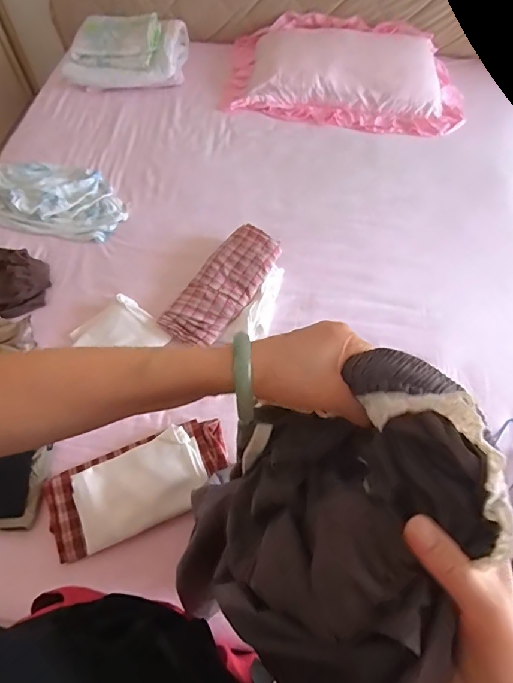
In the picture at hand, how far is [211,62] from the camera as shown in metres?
1.66

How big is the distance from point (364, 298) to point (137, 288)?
591mm

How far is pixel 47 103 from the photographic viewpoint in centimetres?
152.6

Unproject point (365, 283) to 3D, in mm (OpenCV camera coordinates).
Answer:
(290, -154, 1152)

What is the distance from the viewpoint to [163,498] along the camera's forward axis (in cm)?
84.1

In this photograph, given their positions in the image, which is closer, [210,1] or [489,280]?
[489,280]

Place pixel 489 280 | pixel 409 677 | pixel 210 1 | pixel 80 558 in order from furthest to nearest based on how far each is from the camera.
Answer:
1. pixel 210 1
2. pixel 489 280
3. pixel 80 558
4. pixel 409 677

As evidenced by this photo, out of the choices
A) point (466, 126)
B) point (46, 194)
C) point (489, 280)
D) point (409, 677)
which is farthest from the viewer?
point (466, 126)

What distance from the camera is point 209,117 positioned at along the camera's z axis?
4.851 ft

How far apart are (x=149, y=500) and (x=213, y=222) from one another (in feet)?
2.50

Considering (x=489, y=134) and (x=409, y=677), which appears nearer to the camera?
(x=409, y=677)

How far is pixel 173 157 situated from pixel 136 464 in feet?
3.19

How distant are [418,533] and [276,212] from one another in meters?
1.13

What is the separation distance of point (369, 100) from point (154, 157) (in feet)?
2.43

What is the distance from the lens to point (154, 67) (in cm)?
148.8

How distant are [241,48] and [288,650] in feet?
6.23

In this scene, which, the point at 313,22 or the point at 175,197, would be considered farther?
the point at 313,22

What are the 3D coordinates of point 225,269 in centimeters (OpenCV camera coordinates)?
(-7.8, -18.2, 109.6)

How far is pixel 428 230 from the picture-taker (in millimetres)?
1214

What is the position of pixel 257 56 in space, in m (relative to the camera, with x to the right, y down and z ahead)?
(0.005, -1.046, 1.588)

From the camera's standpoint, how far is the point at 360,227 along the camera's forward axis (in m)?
1.23

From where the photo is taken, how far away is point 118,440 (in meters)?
0.94

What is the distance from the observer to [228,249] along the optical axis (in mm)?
1120
